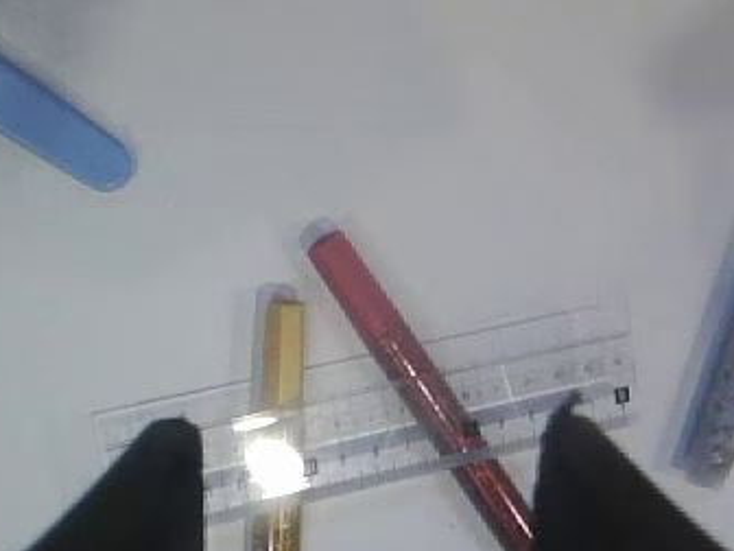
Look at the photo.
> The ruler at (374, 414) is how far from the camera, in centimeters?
33.1cm.
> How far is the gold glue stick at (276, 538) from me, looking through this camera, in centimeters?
It's roughly 32.1cm from the lens.
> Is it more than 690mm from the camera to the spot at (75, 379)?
No.
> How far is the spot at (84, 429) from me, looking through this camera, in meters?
I'd say 0.312m.
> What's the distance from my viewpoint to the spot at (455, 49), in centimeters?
Approximately 32.4cm.
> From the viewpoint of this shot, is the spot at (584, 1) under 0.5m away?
Yes.
